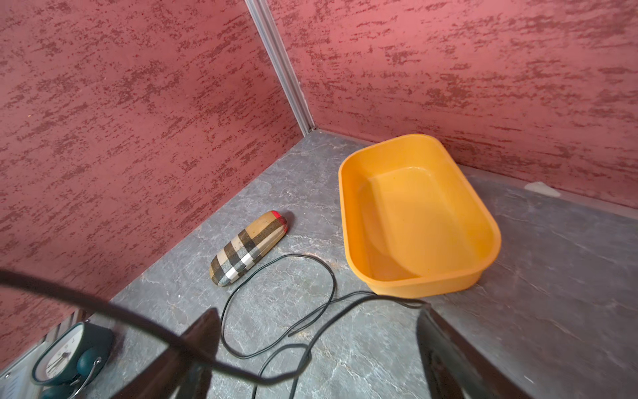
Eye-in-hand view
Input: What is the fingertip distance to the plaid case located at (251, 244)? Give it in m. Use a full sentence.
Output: The gap between the jaw tips and the plaid case is about 0.329 m.
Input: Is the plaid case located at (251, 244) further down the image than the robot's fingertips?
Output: No.
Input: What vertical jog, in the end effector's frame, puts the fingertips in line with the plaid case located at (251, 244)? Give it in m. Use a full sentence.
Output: For the arm to point straight at the plaid case located at (251, 244), its up/down shift in the gripper's frame is 0.169 m down.
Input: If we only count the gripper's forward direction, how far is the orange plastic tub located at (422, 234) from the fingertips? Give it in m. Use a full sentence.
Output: The along-axis distance from the fingertips to the orange plastic tub works out to 0.202 m.
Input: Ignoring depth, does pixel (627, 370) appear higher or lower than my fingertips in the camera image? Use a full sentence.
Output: Pixel (627, 370) is lower in the camera image.
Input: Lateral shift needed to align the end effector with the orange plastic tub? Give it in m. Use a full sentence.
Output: For the fingers to line up with the orange plastic tub, the hand should shift 0.158 m right.
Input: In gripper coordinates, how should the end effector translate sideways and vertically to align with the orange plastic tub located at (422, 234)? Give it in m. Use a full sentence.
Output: To line the gripper up with the orange plastic tub located at (422, 234) in its own frame, it should move 0.158 m right and 0.108 m down.
